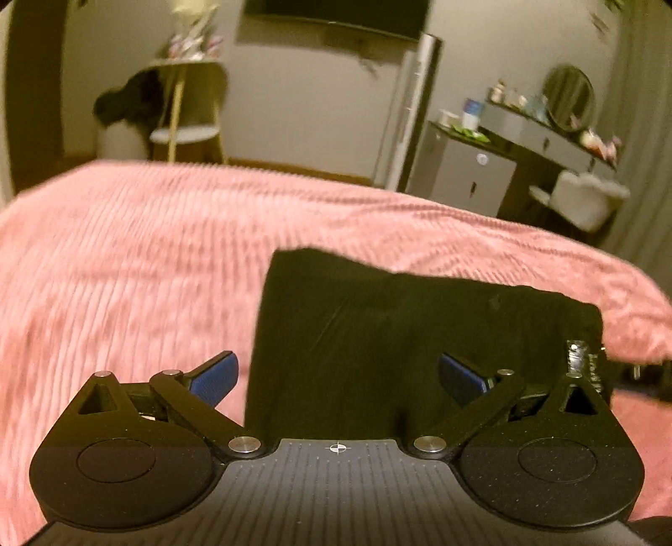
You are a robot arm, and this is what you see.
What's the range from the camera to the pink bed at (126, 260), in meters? 0.288
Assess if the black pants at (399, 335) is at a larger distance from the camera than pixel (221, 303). no
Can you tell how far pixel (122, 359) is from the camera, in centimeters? 20.4
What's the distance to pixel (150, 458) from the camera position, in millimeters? 49
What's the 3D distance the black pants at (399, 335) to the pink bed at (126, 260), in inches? 11.4
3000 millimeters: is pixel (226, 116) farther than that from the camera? no
